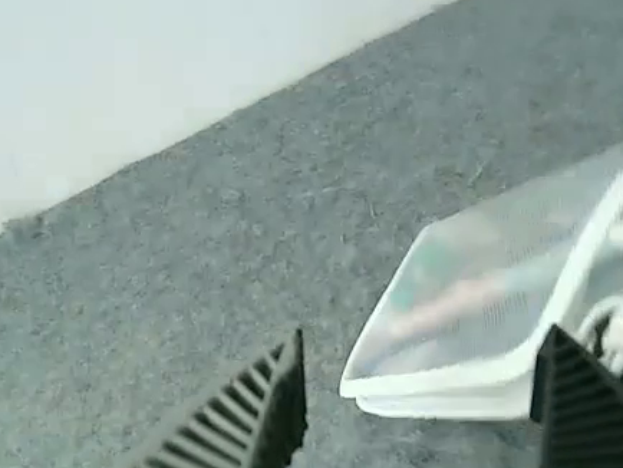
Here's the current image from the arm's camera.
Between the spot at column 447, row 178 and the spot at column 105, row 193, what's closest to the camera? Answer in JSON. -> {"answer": "spot at column 447, row 178"}
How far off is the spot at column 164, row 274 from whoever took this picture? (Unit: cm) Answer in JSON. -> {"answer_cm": 45.5}
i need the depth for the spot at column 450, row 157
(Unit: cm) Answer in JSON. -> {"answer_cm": 42.3}
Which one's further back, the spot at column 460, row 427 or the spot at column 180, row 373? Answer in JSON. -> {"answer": "spot at column 180, row 373"}
